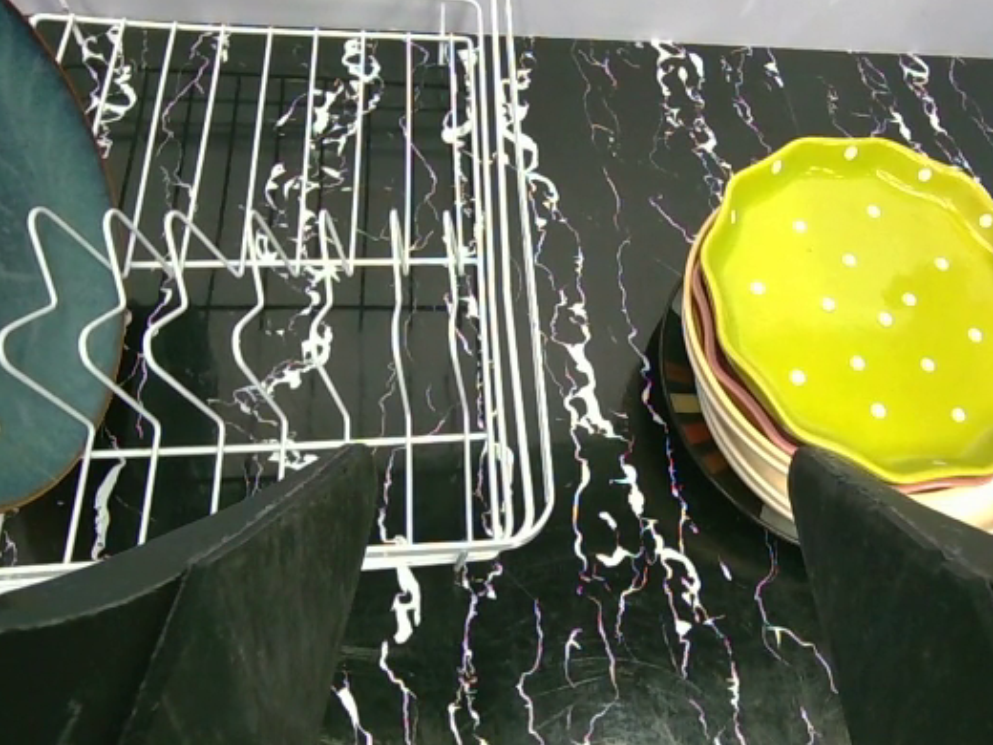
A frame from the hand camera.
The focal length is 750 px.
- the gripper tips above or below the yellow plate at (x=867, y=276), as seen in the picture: below
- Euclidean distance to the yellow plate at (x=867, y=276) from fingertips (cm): 29
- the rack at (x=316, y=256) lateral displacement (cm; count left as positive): 17
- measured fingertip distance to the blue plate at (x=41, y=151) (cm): 34
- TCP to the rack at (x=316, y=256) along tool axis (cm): 26
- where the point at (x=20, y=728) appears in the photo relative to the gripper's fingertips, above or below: below
